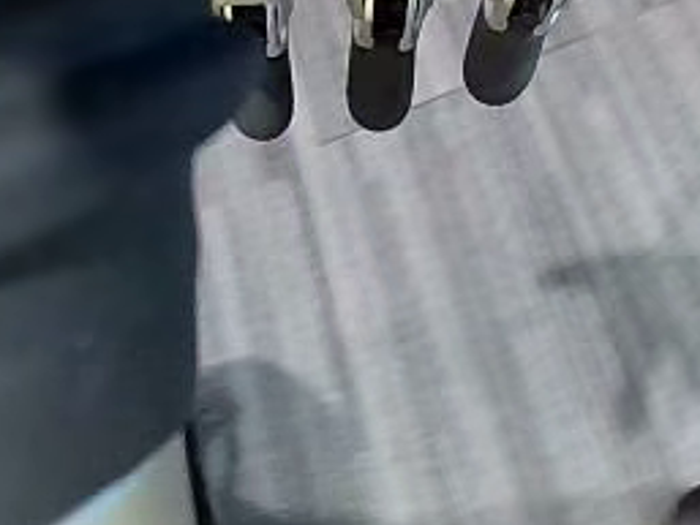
(1) How far is the spot at (390, 490) located from the spot at (249, 4) in cm? Just the number.
Solution: 52.4
(2) I wonder if the spot at (102, 224) is further away from the camera than the spot at (249, 4). (Y/N)
Solution: N.
(3) Can you tell if the spot at (388, 374) is more than 30 centimetres away from the camera? (Y/N)
Solution: Y.
(4) Give me the direct distance from the spot at (388, 374) to the spot at (102, 224). Answer in cm. Just the number.
Solution: 58.4
(5) Which is nearer to the camera, would you say: the spot at (181, 199) or the spot at (390, 490)?
Solution: spot at (181, 199)
